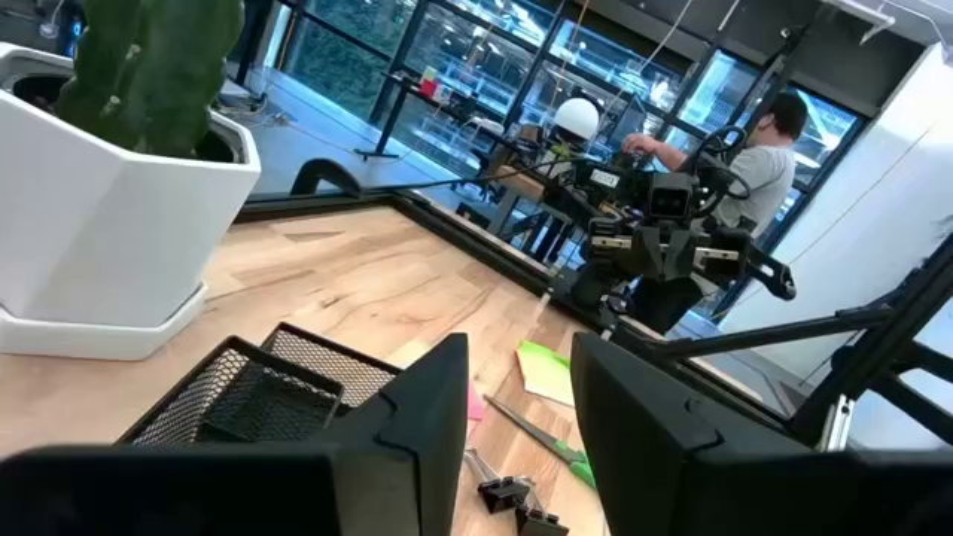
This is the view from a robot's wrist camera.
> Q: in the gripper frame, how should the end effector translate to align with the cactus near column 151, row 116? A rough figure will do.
The planar move that aligns the end effector with the cactus near column 151, row 116 is 19 centimetres left and 5 centimetres up.
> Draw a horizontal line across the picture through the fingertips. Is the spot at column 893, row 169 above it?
Yes.
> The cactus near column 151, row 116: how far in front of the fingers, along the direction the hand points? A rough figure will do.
The remaining forward travel before the fingers are even with the cactus near column 151, row 116 is 18 centimetres.
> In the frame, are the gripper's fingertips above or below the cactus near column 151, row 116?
In the frame, the gripper's fingertips are below the cactus near column 151, row 116.
